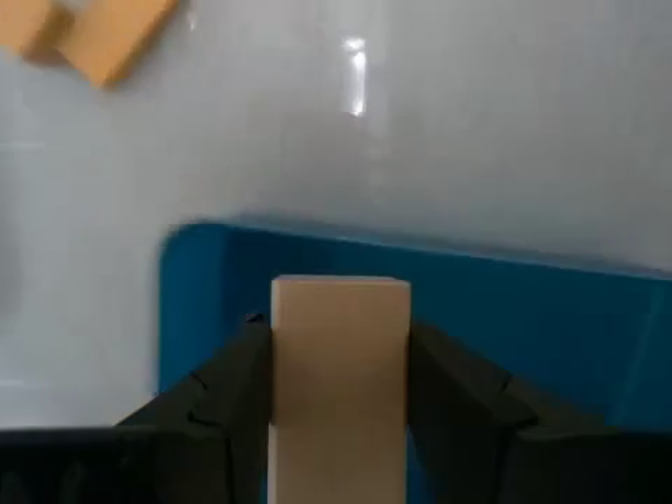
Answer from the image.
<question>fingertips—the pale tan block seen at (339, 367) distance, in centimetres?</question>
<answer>approximately 1.3cm</answer>
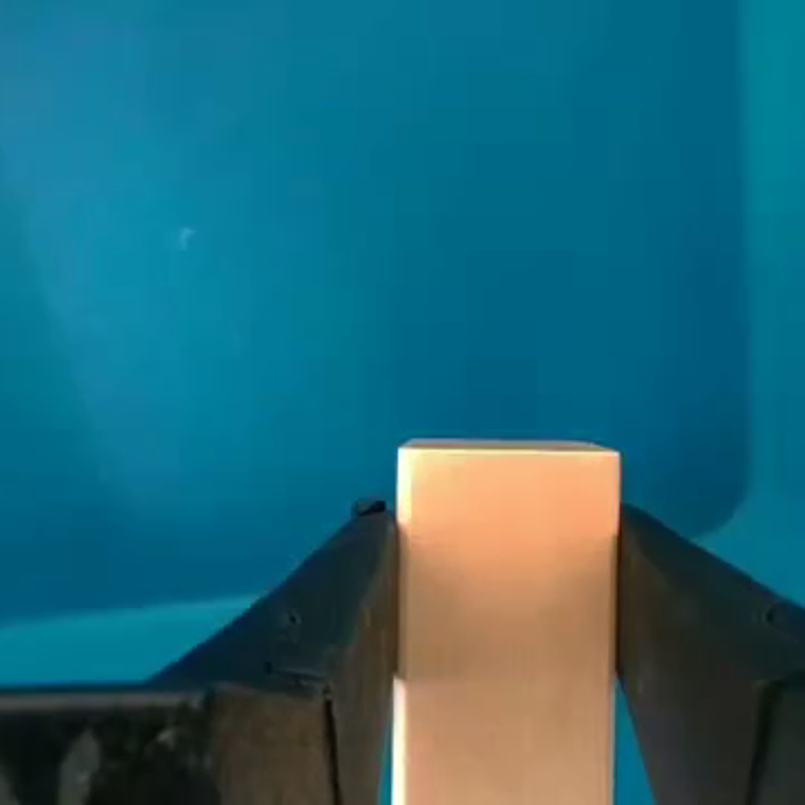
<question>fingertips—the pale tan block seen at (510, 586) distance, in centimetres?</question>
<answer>approximately 1.4cm</answer>
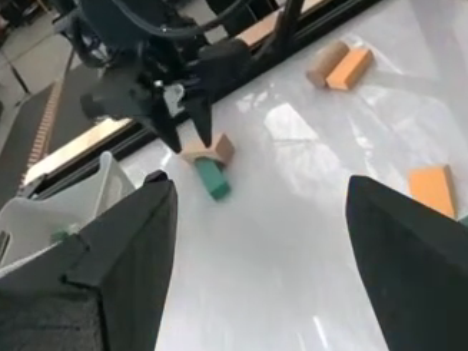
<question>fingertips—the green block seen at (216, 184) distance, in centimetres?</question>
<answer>approximately 43.0cm</answer>
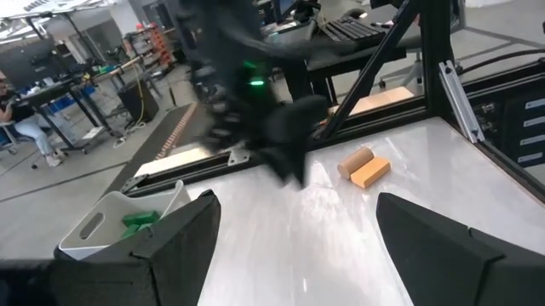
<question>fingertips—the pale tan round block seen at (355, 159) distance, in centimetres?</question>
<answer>approximately 37.7cm</answer>
